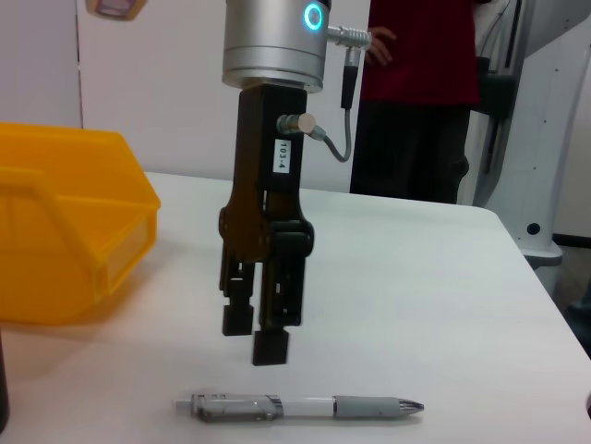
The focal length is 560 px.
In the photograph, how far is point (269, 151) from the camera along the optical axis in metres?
0.278

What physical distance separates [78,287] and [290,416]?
0.557ft

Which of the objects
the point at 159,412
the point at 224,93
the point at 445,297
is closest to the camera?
the point at 159,412

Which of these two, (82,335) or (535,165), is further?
(535,165)

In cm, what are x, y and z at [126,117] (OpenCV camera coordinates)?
(-23.7, -15.6, 82.5)

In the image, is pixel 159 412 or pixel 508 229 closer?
pixel 159 412

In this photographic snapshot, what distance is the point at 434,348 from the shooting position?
1.394ft

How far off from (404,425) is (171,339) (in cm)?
17.4

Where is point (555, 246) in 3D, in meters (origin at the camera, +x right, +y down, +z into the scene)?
(0.974, 0.080, 2.078)

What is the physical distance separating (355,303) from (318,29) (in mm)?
265

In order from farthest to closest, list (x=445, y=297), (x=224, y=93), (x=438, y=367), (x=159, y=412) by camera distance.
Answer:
(x=224, y=93) → (x=445, y=297) → (x=438, y=367) → (x=159, y=412)

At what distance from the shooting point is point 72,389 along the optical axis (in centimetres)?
34.9

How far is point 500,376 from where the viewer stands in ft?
1.302

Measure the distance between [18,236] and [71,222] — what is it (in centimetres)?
3.8

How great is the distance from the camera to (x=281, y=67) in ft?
0.892

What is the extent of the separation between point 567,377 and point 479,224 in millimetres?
330

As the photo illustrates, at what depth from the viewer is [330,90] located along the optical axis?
78.1 cm

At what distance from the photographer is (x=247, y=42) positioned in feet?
0.896

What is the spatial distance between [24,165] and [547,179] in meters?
1.850

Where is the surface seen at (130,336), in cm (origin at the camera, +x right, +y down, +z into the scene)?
(-11.5, 8.1, 40.9)

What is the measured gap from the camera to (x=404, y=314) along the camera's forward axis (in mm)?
472

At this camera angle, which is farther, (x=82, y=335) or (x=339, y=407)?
(x=82, y=335)

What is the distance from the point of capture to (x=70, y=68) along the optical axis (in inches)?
31.50
